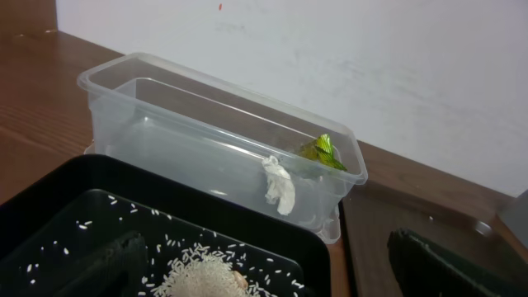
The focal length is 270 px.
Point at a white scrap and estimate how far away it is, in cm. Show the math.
Location: (281, 189)
Edges: (268, 186), (292, 184)
Span in the image = √((292 - 268)² + (186 - 184)²) = 24 px
Actual span ≈ 2.6 cm
Depth = focal length · actual span / span in the image = 270 · 2.6 / 24 = 29.2 cm
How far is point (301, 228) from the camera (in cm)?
27.1
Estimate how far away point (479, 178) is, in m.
0.626
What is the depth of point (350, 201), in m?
0.409
